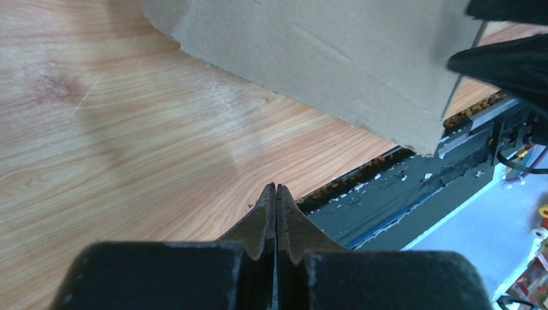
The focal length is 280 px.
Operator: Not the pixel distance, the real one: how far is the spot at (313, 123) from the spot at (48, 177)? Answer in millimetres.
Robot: approximately 148 mm
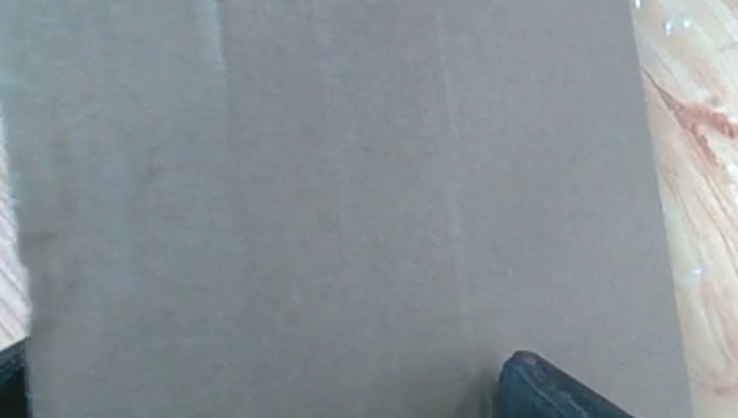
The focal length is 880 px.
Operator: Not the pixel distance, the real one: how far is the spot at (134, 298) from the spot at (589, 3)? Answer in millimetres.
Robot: approximately 139 mm
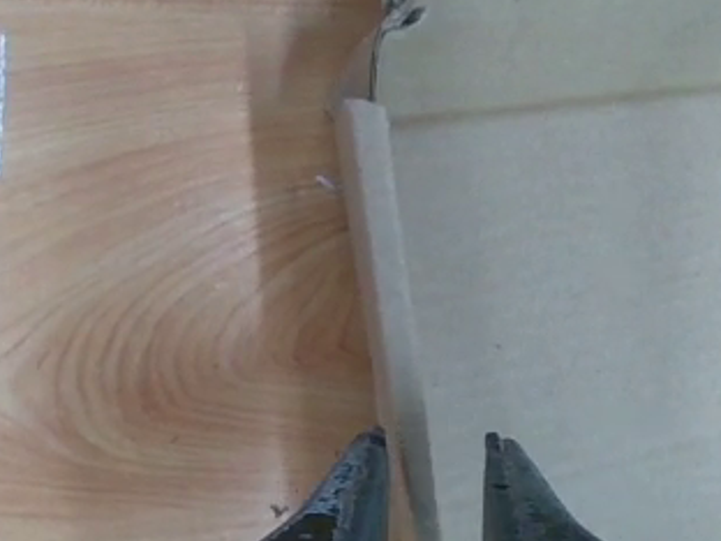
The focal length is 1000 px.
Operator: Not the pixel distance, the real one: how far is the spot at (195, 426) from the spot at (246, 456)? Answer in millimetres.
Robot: approximately 11 mm
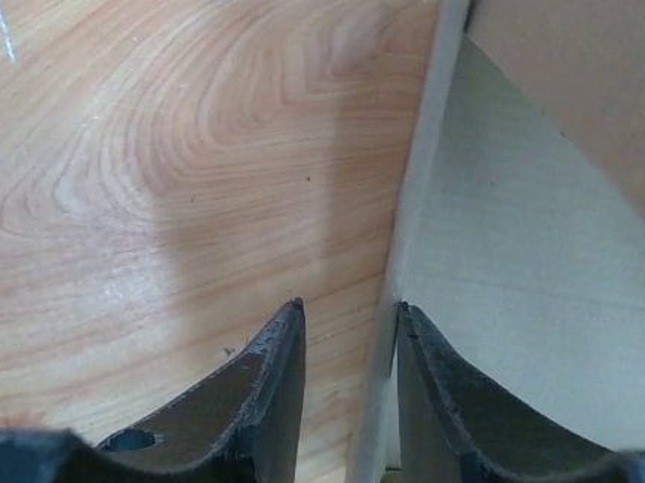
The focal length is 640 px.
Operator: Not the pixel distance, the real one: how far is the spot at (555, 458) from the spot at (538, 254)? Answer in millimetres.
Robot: approximately 119 mm
